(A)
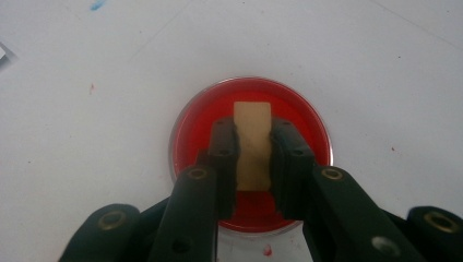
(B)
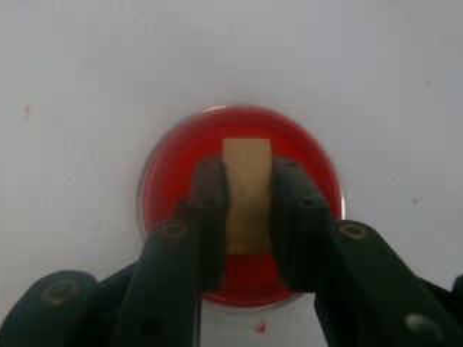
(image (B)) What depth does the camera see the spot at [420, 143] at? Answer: 15.1 centimetres.
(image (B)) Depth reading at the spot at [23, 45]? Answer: 13.5 centimetres.
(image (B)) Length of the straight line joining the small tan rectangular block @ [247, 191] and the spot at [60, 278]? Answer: 5.4 centimetres.
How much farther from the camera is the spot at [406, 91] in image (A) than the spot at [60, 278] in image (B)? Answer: 7.8 centimetres.
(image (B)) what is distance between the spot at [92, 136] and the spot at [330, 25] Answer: 12.7 centimetres.
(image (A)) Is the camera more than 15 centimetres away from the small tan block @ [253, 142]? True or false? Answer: False.
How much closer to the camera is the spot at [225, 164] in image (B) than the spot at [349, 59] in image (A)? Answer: 5.0 centimetres.
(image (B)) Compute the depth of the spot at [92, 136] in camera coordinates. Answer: 13.0 centimetres.
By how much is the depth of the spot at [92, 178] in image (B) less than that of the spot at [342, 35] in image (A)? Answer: 2.5 centimetres.
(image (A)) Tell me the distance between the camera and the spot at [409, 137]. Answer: 13.3 centimetres.
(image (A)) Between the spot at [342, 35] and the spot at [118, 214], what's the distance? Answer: 15.9 centimetres.
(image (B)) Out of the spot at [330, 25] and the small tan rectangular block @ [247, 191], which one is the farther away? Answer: The spot at [330, 25].
